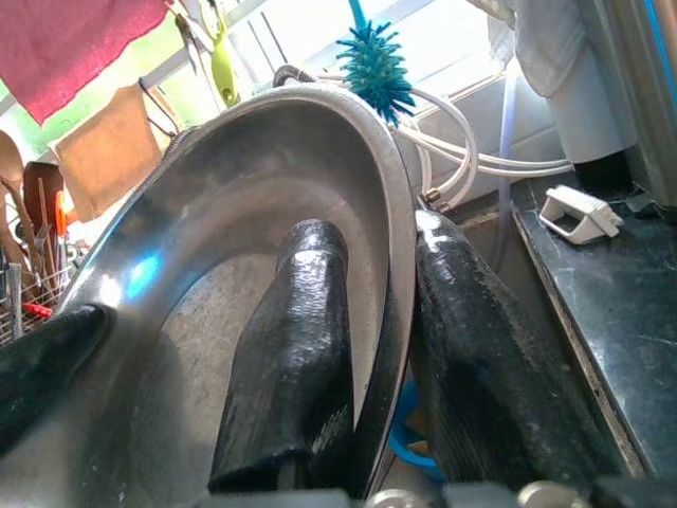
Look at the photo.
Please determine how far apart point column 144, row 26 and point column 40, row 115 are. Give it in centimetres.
25.6
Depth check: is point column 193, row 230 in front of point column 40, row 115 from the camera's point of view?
Yes.
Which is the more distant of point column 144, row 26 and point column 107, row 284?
point column 144, row 26
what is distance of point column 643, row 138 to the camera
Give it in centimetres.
27.0
